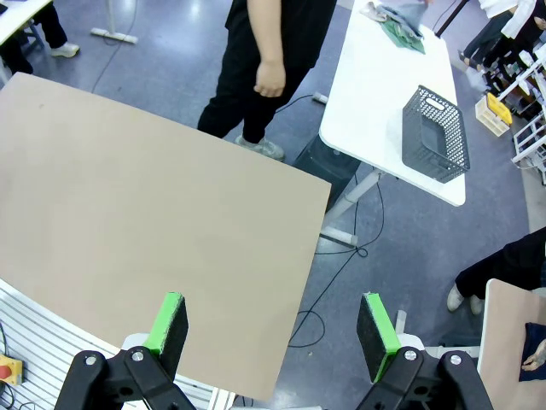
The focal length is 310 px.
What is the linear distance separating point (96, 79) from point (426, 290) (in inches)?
106.54

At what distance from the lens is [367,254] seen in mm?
1794

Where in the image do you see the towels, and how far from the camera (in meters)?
(400, 22), 1.255 meters

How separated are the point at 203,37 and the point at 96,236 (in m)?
2.106

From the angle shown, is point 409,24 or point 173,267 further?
point 409,24

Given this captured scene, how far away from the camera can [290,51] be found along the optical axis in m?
0.968

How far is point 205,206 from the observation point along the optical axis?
0.753 meters

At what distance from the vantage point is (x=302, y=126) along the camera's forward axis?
6.661 ft

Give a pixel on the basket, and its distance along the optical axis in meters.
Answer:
(435, 131), 1.095 meters

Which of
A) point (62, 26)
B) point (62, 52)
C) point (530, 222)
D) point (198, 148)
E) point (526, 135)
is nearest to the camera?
point (198, 148)

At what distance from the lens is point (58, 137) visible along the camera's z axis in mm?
720

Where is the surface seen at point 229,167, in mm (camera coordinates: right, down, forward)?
(-119, -114, 808)

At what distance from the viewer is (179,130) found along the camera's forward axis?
81.5 centimetres

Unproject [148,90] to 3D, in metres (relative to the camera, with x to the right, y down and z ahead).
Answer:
(-0.856, -0.820, 1.871)

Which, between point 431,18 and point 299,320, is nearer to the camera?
point 299,320

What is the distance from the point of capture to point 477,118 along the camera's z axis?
106.27 inches

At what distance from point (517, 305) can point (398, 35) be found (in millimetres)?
1385

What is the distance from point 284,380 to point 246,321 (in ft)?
3.256

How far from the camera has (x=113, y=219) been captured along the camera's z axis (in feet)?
2.246
